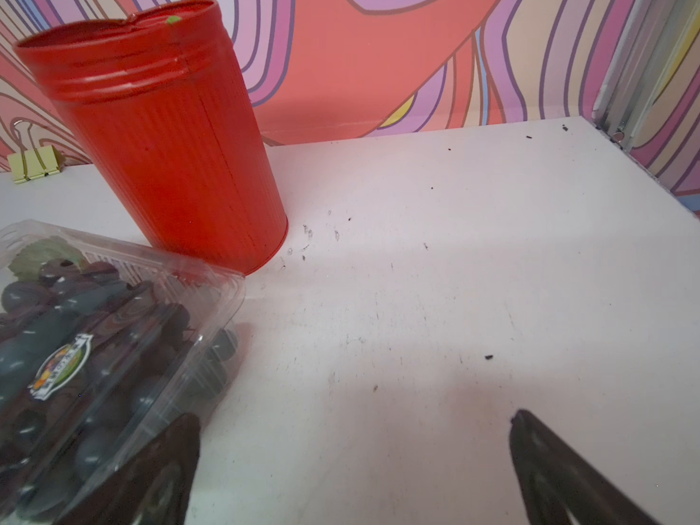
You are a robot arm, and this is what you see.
Input: How far are the gripper fingertips from the small sticker? (in cm) Roughly is fine. Don't use digits.
Output: thirteen centimetres
